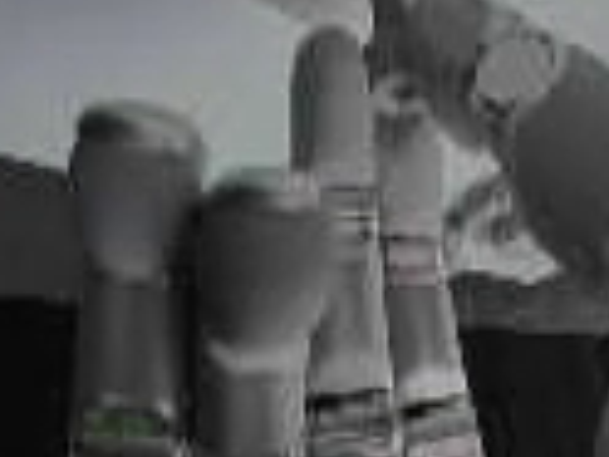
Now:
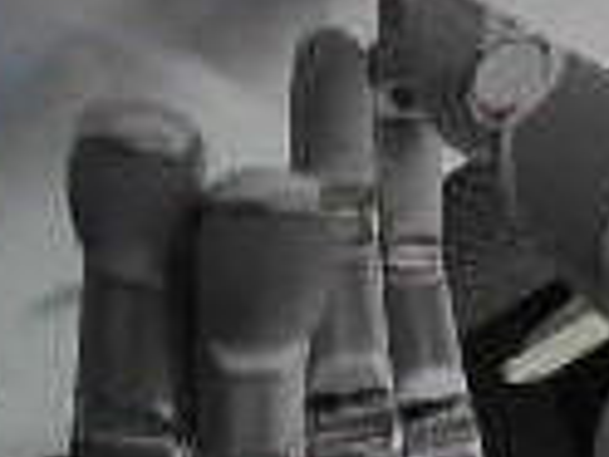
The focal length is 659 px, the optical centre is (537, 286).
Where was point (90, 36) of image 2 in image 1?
out of view
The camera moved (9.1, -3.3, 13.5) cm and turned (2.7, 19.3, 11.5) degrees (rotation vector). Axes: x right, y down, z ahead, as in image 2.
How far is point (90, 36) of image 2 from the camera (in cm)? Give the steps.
Same point in image 1: out of view, so can't triangulate
Depth by eye ~ 10.0 cm
